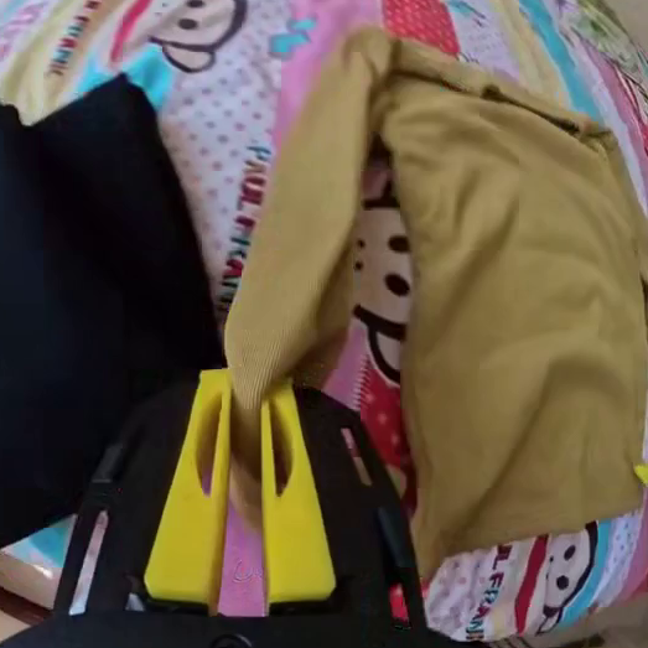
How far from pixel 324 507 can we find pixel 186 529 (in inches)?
1.25

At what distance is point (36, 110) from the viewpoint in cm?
22.6

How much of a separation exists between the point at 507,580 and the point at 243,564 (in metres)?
0.273

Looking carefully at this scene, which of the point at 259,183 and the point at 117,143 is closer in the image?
the point at 117,143

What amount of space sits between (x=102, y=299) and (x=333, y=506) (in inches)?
6.52

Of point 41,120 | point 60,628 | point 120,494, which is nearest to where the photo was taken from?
point 60,628

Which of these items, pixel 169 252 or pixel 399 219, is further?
pixel 399 219

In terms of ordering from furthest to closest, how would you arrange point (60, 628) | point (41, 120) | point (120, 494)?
point (41, 120) > point (120, 494) > point (60, 628)

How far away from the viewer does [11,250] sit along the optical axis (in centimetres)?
13.1

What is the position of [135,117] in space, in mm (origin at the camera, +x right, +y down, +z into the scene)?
(-129, -162, 213)

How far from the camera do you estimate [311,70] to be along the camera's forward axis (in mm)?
313

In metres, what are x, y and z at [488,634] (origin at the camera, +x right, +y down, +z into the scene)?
(0.201, 0.314, 0.261)

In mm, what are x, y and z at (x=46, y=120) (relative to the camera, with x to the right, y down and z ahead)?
(-205, -176, 196)

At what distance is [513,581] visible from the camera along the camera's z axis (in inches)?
10.89

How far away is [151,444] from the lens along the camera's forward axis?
7.9 centimetres

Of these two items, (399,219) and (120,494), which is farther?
(399,219)

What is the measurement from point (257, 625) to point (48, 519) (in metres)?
0.213

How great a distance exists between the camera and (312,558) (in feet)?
0.200

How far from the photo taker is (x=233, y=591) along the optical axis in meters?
0.216

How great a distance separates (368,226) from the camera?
0.988ft

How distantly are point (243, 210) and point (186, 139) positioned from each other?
0.087m

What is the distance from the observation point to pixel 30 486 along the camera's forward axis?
0.134m

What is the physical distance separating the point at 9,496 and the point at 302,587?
0.193m
